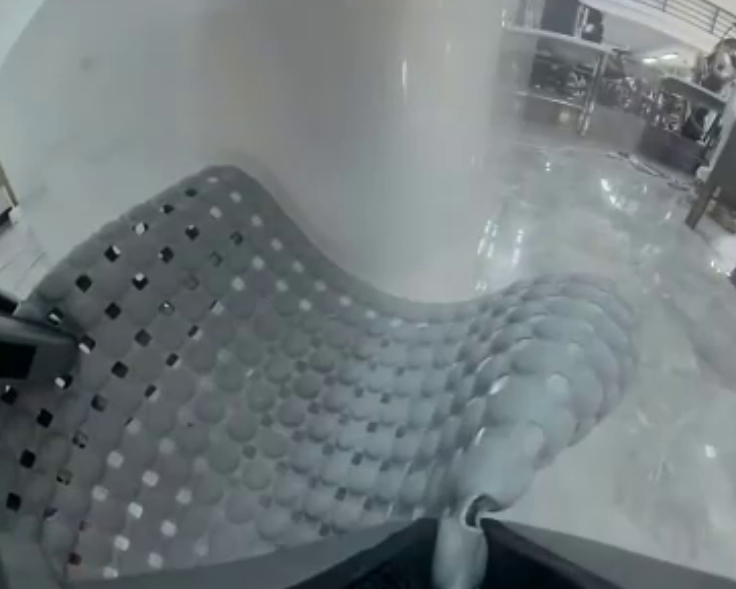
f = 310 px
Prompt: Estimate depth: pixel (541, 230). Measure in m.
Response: Depth: 0.649 m.

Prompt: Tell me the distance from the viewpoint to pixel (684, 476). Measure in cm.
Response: Estimated at 18.0 cm.

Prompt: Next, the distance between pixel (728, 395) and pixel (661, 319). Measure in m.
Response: Around 0.181 m, point to point.

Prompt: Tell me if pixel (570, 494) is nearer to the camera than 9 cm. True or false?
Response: False

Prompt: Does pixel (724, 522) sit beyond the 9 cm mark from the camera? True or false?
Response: True

